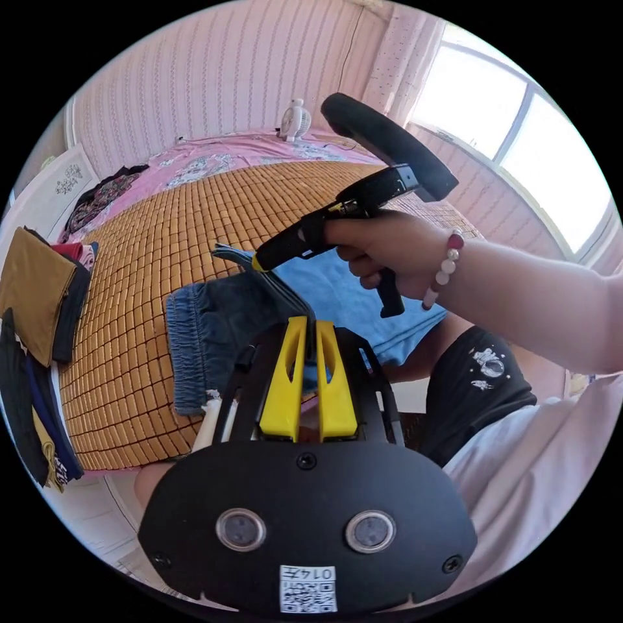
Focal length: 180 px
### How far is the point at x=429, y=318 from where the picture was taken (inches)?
Roughly 15.4 in

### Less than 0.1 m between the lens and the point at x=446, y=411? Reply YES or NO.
NO

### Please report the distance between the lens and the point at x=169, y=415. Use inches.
Roughly 8.9 in

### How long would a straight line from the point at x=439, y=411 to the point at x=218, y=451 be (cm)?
Roughly 38.1 cm

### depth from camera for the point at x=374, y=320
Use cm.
Roughly 35.9 cm

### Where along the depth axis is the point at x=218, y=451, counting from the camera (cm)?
Roughly 4.5 cm

